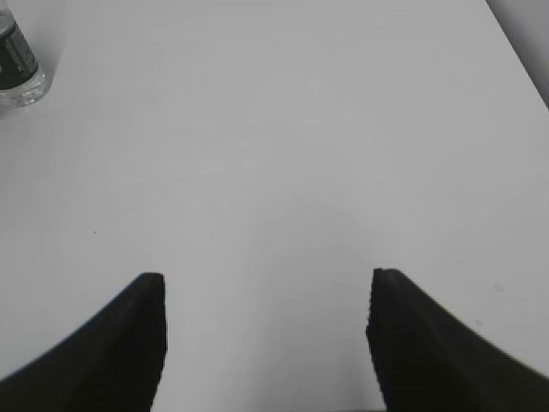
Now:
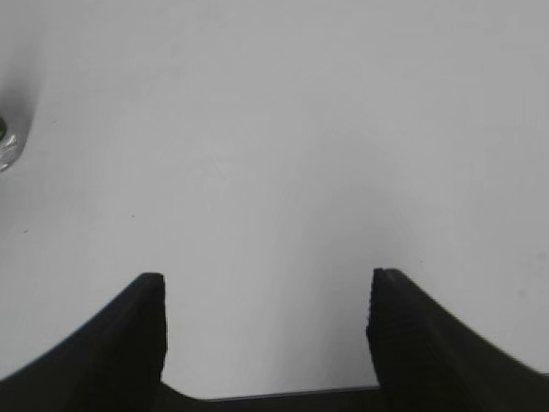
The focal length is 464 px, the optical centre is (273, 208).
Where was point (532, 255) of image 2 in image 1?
[488, 285]
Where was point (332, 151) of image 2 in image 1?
[298, 178]
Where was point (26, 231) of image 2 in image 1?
out of view
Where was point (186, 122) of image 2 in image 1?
[154, 144]
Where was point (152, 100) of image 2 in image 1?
[121, 122]
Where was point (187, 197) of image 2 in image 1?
[149, 216]
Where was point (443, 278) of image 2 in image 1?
hidden
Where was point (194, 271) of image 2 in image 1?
hidden
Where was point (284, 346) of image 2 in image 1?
[240, 368]
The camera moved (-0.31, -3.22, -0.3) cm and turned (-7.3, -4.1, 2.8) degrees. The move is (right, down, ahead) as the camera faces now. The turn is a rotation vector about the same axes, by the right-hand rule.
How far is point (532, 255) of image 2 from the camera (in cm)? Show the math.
Match in image 1: (488, 285)
Lens distortion: small
Corrected for the turn = (488, 285) rotated by (7.3, 4.1, -2.8) degrees = (529, 215)
Shift in y = 215 - 255 = -40 px
Pixels from centre = 215 - 208 = 7 px
Depth = (focal length × move down - pixels from centre × move ahead) / shift = (464 × (-3.22) - 7 × (-0.3)) / (-40) = (-1494.08 - (-2.1)) / (-40) = -1491.98 / (-40) = 37.3 cm
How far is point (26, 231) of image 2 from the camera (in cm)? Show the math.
Match in image 1: out of view, so can't triangulate
Depth ≈ 42.2 cm
